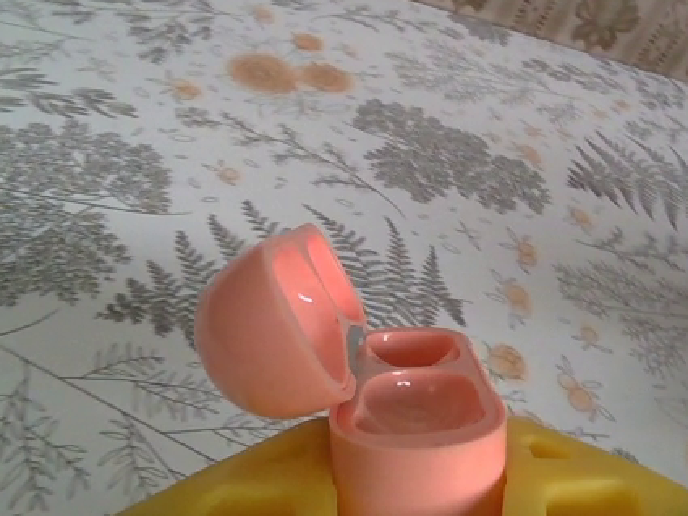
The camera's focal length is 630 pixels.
Prompt: Point <220, 452> vs the lid @ <272, 319>, which is nearer the lens?
Response: the lid @ <272, 319>

Prompt: The charging case @ <415, 473> — depth? Report lengths in cm.
Response: 6.7 cm

Prompt: Which is closer to where the photo was taken from, point <63, 511> or point <494, 432>?
Response: point <494, 432>

Prompt: Please compute the straight-line distance between the lid @ <272, 319> and the charging case @ <415, 473>. Report lengths in cm.
Response: 2.2 cm

Prompt: How do point <664, 241> and point <611, 86> compare, which is closer to the camera?
Response: point <664, 241>

Prompt: Does point <544, 410> fall at a range of less than 40 cm from the camera? Yes or no?
Response: yes

Prompt: Work out how far point <63, 511> is from point <664, 241>. Report lengths in cm.
Response: 35.7 cm

Prompt: Quick one: depth of point <327, 191>? Report lengths in cm.
Response: 33.1 cm

